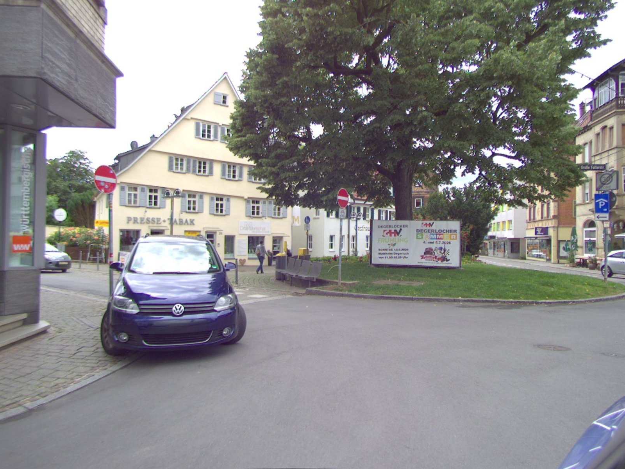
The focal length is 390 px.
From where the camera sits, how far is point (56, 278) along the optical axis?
14552 millimetres

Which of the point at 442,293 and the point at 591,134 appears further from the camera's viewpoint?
the point at 591,134

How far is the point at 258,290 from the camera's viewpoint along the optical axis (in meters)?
12.0

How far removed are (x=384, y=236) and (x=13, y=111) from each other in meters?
13.0

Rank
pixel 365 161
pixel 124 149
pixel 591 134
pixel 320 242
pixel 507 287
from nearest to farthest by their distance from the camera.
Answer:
pixel 507 287 < pixel 365 161 < pixel 124 149 < pixel 320 242 < pixel 591 134

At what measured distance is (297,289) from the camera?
39.9 feet

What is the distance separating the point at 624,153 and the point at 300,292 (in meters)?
29.1

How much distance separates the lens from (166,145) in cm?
2517

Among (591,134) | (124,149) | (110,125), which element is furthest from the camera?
(591,134)

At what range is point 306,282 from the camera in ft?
45.1

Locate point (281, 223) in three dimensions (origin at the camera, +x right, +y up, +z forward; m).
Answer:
(-2.42, 0.82, 30.26)

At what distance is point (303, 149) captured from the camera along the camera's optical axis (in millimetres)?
14716

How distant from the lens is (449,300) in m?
9.83

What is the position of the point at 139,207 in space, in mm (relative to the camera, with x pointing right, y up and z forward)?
(-11254, 1684, 24715)

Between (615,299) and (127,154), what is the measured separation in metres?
28.2

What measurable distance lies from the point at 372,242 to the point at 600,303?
25.9ft

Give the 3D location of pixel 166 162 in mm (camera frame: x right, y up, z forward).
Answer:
(-9706, 4645, 25361)

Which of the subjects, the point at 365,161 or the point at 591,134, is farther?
the point at 591,134

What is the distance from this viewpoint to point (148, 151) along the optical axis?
2472 centimetres

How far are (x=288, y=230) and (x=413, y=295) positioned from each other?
68.6 feet

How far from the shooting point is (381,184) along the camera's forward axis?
21014 mm

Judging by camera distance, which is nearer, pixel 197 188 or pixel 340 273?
pixel 340 273

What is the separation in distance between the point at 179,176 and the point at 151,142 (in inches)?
107
